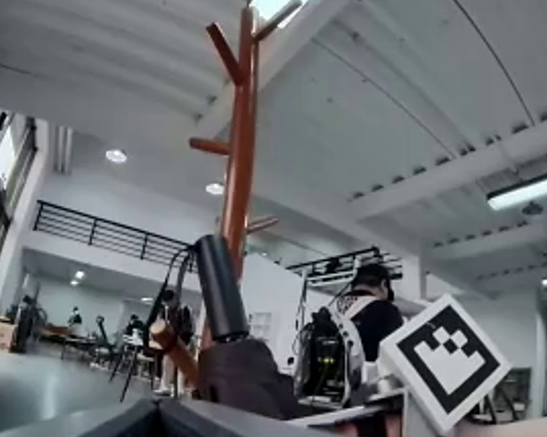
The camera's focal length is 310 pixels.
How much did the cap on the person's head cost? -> I can't tell what the cap cost from the photo.
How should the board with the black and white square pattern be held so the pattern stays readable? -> By its edges, without covering the pattern
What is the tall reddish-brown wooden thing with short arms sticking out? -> A coat rack
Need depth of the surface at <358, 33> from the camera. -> about 1.76 metres
